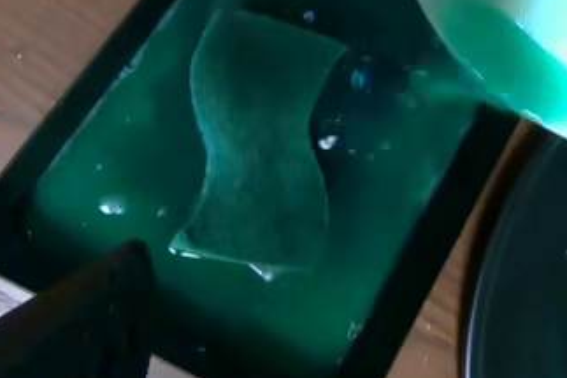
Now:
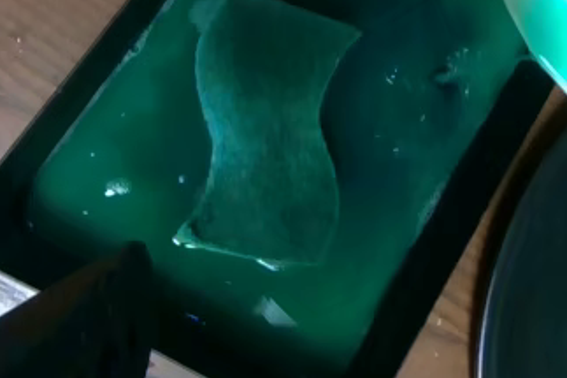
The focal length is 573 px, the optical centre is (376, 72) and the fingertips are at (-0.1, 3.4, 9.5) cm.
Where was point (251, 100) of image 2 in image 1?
[244, 112]
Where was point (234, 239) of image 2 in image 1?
[228, 244]
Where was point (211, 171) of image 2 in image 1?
[206, 180]
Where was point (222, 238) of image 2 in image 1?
[216, 243]
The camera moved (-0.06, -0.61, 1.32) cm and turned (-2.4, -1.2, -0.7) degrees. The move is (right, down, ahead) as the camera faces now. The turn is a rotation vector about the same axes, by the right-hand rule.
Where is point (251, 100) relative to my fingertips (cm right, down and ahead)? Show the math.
Same point in image 1: (244, 112)
Lens distortion: small
Corrected for the turn = (244, 112) rotated by (2.4, 1.2, 0.7) degrees = (256, 86)
Shift in y = 86 - 100 = -14 px
Pixels from centre = 86 - 72 = 14 px
Depth = (focal length · move down - pixels from centre · move ahead) / shift = (573 · (-0.61) - 14 · 1.32) / (-14) = (-349.53 - 18.48) / (-14) = -368.01 / (-14) = 26.3 cm
Right of the camera = (x - centre x) · depth / focal length = (251 - 376) · 26.3 / 573 = -5.7 cm
Down from the camera = (y - centre y) · depth / focal length = (100 - 72) · 26.3 / 573 = 1.3 cm
Offset = (right, down, depth) - fingertips = (-5.7, 1.3, 26.3) - (-0.1, 3.4, 9.5) = (-5.6, -2.1, 16.8) cm
Between the fingers? no
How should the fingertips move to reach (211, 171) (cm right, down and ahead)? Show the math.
Same point in image 1: (206, 180)
Lens distortion: small
Corrected for the turn = (206, 180) rotated by (2.4, 1.2, 0.7) degrees = (219, 153)
Shift in y = 153 - 171 = -18 px
Pixels from centre = 153 - 72 = 81 px
Depth = (focal length · move down - pixels from centre · move ahead) / shift = (573 · (-0.61) - 81 · 1.32) / (-18) = (-349.53 - 106.92) / (-18) = -456.45 / (-18) = 25.4 cm
Right of the camera = (x - centre x) · depth / focal length = (211 - 376) · 25.4 / 573 = -7.3 cm
Down from the camera = (y - centre y) · depth / focal length = (171 - 72) · 25.4 / 573 = 4.4 cm
Offset = (right, down, depth) - fingertips = (-7.3, 4.4, 25.4) - (-0.1, 3.4, 9.5) = (-7.2, 1.0, 15.9) cm
Between the fingers? no
